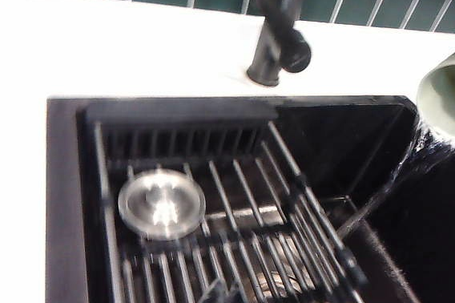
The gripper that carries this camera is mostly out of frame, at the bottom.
Would the gripper have to move left or right to meet the round metal strainer lid?
(A) right (B) left
Answer:
(B) left
